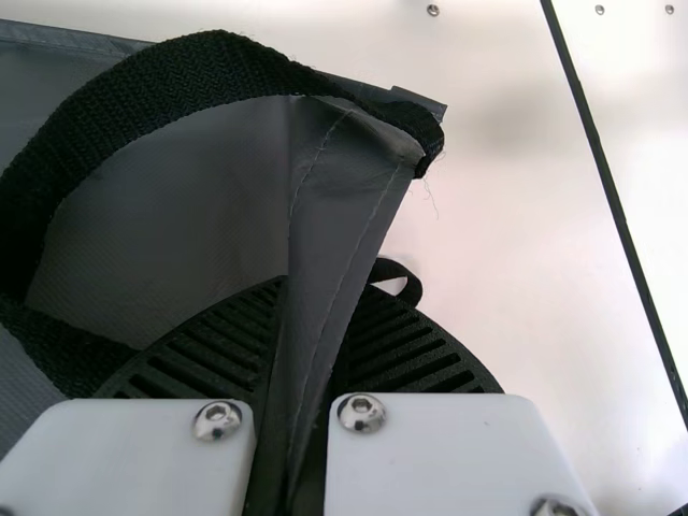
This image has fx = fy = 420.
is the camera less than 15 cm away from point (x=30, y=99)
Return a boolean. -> false
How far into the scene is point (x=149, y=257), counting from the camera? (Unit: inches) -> 9.8 in
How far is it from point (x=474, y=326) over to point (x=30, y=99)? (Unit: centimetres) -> 36.9 cm
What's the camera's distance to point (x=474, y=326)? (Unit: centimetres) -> 36.7 cm
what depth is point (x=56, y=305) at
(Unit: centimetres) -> 22.9 cm
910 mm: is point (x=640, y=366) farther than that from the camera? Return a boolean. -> false
